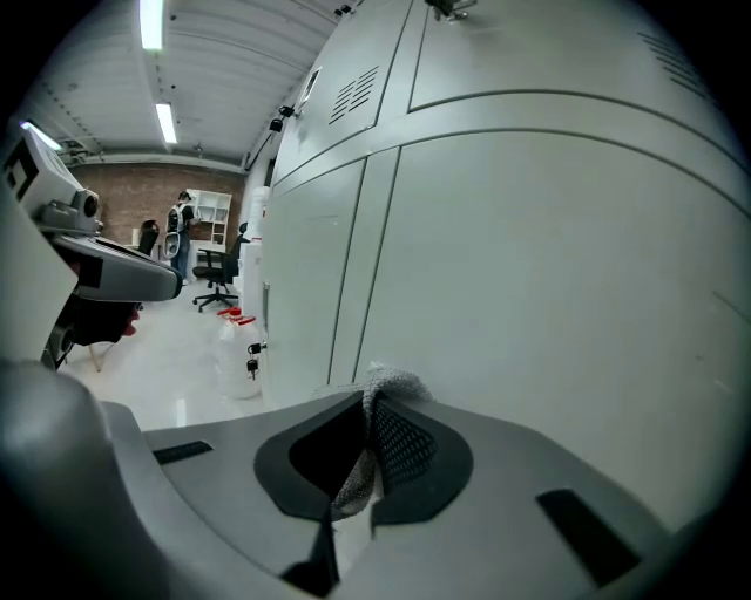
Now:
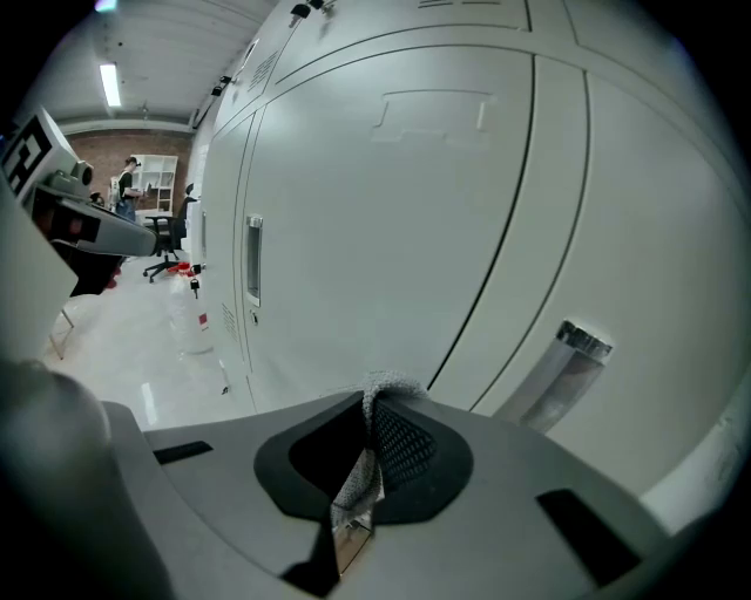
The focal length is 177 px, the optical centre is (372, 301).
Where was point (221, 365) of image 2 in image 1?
hidden
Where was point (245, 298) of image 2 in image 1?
hidden
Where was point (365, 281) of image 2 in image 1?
out of view
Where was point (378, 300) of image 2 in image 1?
out of view
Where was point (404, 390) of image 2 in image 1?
on the gripper
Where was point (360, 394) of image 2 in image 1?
on the gripper
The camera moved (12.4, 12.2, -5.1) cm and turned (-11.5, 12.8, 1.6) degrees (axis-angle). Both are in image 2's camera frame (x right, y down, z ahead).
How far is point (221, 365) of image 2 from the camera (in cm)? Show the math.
Match in image 1: hidden, so can't triangulate
Estimated depth ≈ 44.9 cm
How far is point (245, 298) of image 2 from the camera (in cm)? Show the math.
Match in image 1: hidden, so can't triangulate
Estimated depth ≈ 21.7 cm
